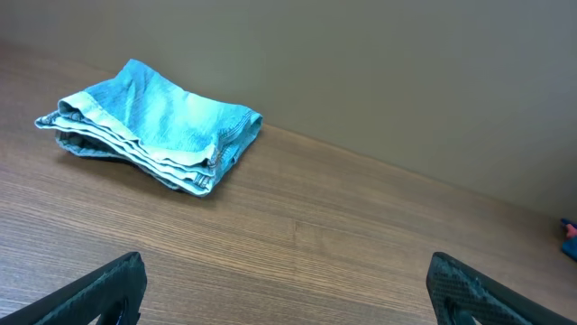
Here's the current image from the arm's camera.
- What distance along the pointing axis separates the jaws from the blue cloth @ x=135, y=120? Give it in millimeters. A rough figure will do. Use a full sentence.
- Along the tool axis, the blue cloth @ x=135, y=120 sits beyond the tool tip by 308 millimeters.
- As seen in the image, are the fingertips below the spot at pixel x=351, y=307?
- No.
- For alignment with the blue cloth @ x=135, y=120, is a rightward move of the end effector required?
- no
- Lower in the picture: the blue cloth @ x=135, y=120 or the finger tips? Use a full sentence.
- The finger tips are lower in the picture.
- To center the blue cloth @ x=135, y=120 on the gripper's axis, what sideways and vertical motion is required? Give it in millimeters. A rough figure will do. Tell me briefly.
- It's 209 millimeters to the left and 49 millimeters down.
